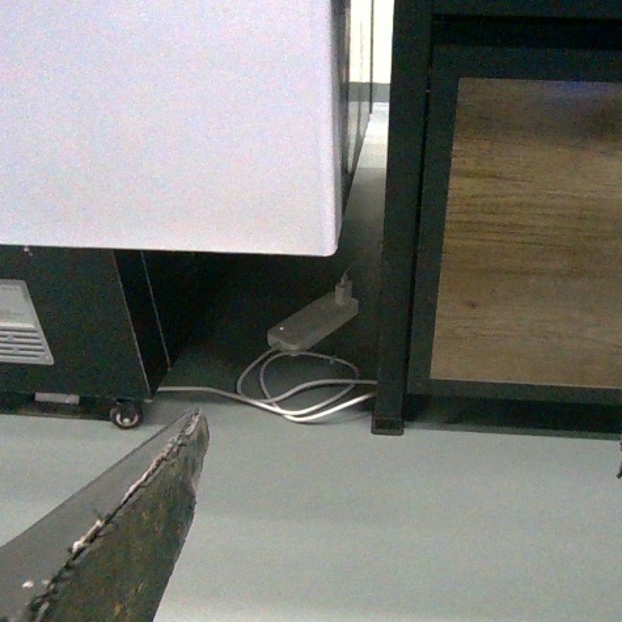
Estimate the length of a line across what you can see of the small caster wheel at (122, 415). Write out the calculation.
Actual size ≈ 5.4 cm
Edges: (109, 415), (142, 415)
Apparent size = 142 − 109 = 33 px
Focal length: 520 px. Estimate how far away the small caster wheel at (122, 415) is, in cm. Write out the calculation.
Distance from the camera = focal length × actual size ÷ apparent size = 520 × 5.4 ÷ 33 = 85.1 cm
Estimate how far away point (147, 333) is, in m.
0.837
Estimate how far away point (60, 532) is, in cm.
6.6
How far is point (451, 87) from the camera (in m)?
0.580
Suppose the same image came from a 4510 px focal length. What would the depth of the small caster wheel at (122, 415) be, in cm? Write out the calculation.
Distance from the camera = focal length × actual size ÷ apparent size = 4510 × 5.4 ÷ 33 = 738.0 cm
